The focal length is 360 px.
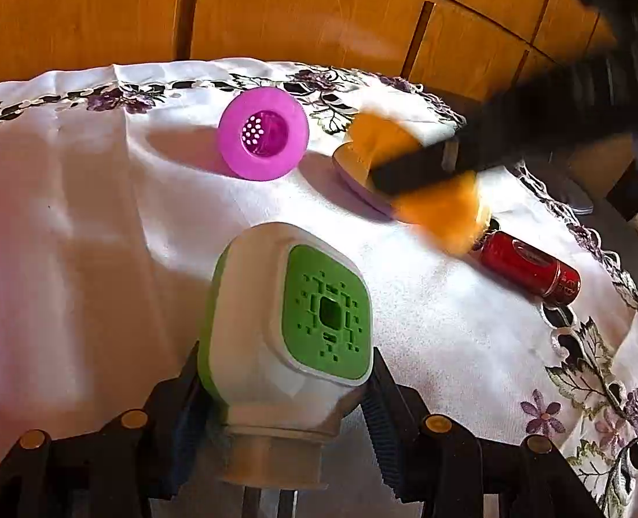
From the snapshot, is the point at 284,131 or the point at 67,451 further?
the point at 284,131

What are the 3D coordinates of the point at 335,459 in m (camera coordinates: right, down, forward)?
(0.007, 0.067, 0.106)

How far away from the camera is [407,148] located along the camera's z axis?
0.124 metres

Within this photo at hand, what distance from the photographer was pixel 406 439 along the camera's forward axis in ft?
0.239

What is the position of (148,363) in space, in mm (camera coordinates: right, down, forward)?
(-58, 36, 109)

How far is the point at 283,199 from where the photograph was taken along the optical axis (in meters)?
0.200

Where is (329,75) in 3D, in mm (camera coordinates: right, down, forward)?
(16, -224, 395)

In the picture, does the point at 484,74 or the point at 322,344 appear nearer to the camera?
the point at 322,344

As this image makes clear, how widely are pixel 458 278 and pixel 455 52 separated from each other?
60.1cm

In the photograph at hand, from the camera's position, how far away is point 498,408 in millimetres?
135

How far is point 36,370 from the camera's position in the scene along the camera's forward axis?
0.295 ft

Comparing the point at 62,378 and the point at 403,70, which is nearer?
the point at 62,378

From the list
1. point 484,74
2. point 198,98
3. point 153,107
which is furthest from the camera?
point 484,74

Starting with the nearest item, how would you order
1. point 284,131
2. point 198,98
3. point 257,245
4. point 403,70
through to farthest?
1. point 257,245
2. point 284,131
3. point 198,98
4. point 403,70

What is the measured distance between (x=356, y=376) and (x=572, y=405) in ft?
0.473

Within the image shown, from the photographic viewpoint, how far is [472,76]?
647 mm

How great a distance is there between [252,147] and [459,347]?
15.8 centimetres

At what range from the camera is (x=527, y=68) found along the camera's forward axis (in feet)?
2.310

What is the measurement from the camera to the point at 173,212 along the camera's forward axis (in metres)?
0.166

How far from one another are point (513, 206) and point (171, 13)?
0.437 meters

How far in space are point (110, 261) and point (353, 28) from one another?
1.667 feet

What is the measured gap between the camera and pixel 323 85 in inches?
14.34

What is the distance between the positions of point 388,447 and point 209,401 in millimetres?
51
